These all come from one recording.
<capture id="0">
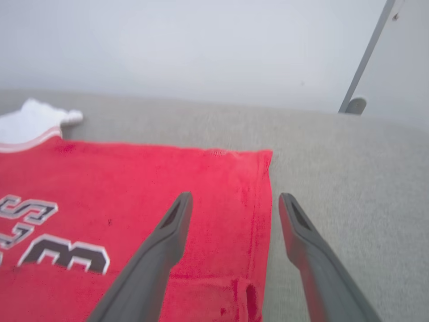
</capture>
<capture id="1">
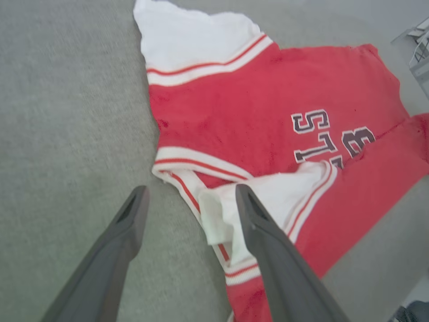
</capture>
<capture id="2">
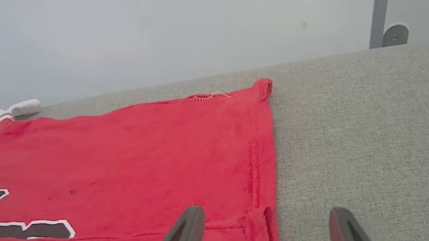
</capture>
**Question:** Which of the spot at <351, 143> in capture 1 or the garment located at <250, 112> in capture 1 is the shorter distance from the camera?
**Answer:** the garment located at <250, 112> in capture 1

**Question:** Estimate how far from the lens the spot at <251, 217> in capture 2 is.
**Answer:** 20 centimetres

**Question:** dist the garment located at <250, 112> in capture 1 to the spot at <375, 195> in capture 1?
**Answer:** 18 centimetres

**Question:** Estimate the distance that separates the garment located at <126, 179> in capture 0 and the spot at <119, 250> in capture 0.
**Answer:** 9 centimetres

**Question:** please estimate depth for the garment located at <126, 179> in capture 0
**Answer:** 27 centimetres

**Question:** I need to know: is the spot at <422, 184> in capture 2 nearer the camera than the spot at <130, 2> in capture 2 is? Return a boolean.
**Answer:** true

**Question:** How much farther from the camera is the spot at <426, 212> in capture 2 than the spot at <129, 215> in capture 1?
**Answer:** 10 centimetres

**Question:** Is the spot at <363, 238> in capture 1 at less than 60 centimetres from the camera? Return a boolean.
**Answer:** true

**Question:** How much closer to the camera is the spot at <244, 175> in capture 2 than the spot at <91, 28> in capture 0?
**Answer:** 23 centimetres

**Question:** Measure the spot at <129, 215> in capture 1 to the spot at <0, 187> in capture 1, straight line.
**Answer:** 12 centimetres

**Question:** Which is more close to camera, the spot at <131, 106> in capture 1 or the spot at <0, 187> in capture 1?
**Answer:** the spot at <0, 187> in capture 1

